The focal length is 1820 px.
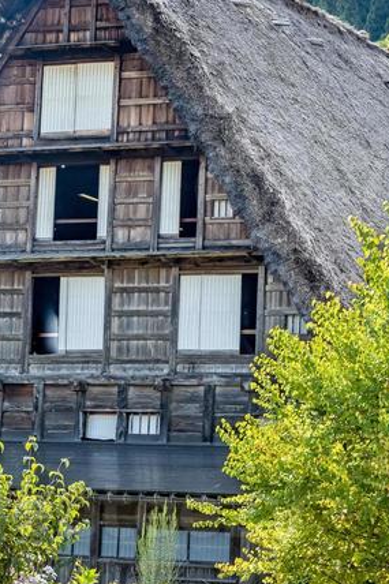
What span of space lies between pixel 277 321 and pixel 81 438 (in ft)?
10.9

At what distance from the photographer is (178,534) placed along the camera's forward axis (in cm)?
2449

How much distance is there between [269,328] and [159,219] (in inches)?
95.4

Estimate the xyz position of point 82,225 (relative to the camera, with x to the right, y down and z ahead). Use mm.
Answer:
(-1641, -970, 26631)

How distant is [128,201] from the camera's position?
25936 millimetres

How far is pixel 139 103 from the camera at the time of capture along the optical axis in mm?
26172

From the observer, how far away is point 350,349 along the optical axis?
17.2 metres

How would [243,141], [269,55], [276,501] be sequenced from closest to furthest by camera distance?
[276,501], [243,141], [269,55]

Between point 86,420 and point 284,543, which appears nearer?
point 284,543

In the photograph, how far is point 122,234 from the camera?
1019 inches

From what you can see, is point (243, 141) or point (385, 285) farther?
point (243, 141)

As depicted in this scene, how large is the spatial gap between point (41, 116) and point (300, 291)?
5.92m

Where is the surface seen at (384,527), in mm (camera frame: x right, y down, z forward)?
(1713, 2126, 16634)

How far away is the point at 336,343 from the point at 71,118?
1017 cm

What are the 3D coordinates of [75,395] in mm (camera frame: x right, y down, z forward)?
(-1671, 1449, 25645)

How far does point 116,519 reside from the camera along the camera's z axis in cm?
2505

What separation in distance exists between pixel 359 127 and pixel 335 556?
546 inches

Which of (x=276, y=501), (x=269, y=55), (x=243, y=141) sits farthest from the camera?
(x=269, y=55)

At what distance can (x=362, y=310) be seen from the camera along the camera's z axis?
58.6 feet

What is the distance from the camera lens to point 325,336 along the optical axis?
17794 mm

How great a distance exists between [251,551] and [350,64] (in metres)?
15.3

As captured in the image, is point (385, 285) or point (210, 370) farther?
point (210, 370)

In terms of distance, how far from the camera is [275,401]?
1844 centimetres
